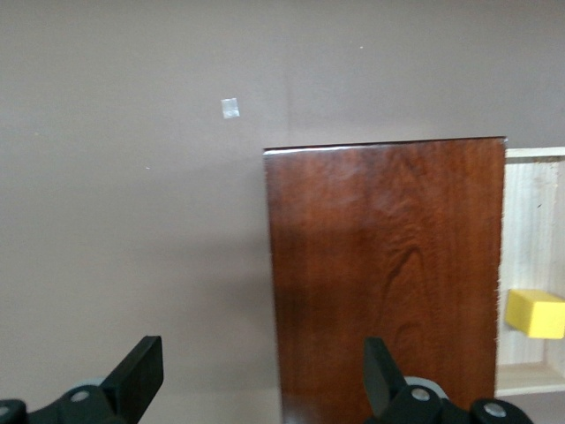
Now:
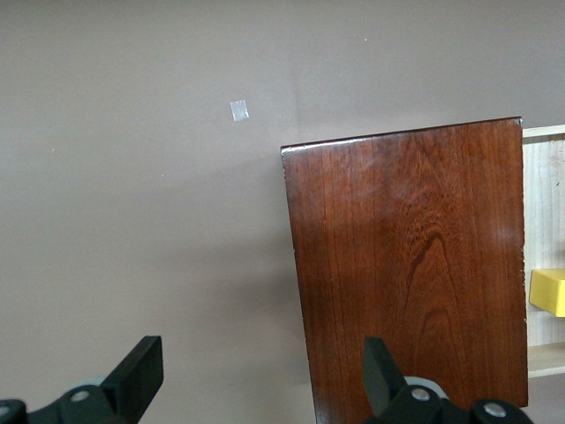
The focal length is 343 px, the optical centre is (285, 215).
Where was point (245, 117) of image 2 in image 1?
[236, 115]
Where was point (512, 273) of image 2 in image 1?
[487, 291]
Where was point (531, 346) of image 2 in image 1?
[502, 365]
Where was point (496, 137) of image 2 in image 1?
[480, 155]
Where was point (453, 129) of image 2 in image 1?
[438, 144]
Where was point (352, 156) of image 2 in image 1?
[335, 164]
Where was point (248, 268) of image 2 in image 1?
[228, 267]
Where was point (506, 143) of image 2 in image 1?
[489, 162]
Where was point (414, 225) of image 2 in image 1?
[393, 237]
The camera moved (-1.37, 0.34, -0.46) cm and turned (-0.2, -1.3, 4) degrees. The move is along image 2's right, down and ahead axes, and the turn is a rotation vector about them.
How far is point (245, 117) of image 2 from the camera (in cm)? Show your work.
Match in image 1: (236, 115)
Lens distortion: small
Corrected for the turn = (236, 115) rotated by (0.2, 1.3, -4) degrees = (237, 117)
Shift in x = 237 - 245 = -8 px, too small to triangulate
Depth ~ 55.7 cm
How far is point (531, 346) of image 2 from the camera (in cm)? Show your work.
Match in image 1: (502, 365)
Lens distortion: small
Corrected for the turn = (502, 365) rotated by (0.2, 1.3, -4) degrees = (523, 350)
Shift in x = 523 - 531 = -8 px, too small to triangulate
Depth ~ 50.0 cm
